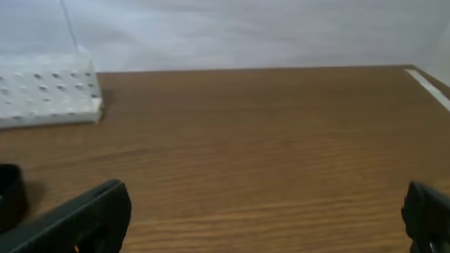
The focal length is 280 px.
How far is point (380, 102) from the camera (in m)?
0.542
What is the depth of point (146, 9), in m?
0.533
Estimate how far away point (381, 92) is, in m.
0.579
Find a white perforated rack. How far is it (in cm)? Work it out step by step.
Position in the image: (43, 85)
Edge pixels: (45, 55), (45, 123)
Size in the image = 123 - 55 = 68 px
Physical size ≈ 9.9 cm
Distance = focal length · physical size / size in the image = 280 · 9.9 / 68 = 40.8 cm
